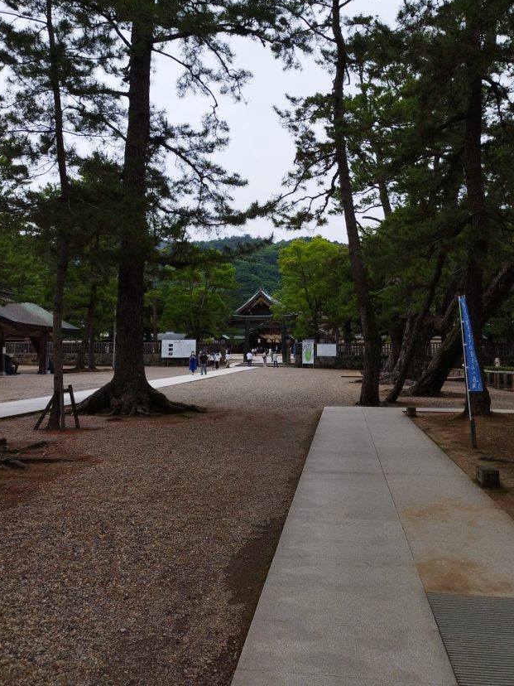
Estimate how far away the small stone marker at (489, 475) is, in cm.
549.6
